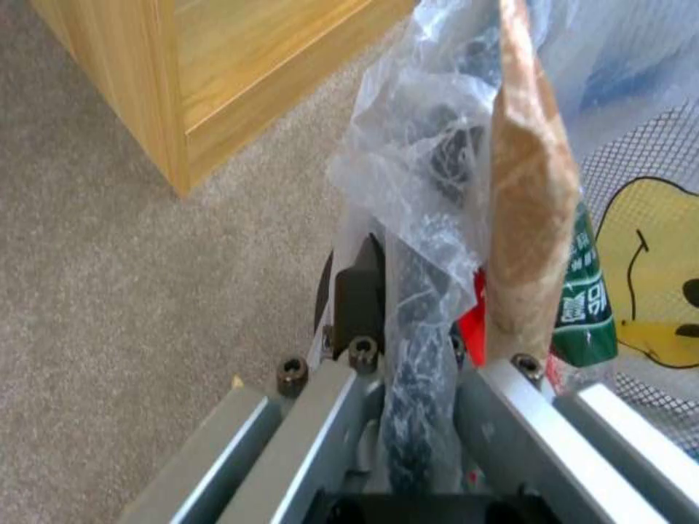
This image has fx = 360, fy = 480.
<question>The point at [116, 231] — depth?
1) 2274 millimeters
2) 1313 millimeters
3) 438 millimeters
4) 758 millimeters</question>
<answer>3</answer>
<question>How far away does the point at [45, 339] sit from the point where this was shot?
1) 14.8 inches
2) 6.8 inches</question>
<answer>1</answer>
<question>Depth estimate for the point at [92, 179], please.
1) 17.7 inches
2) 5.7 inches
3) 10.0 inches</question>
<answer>1</answer>
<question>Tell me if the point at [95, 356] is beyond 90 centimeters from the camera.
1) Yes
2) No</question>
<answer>2</answer>
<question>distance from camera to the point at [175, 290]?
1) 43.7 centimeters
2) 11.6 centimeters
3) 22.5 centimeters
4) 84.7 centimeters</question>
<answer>1</answer>
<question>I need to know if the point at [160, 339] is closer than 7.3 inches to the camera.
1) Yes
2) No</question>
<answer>2</answer>
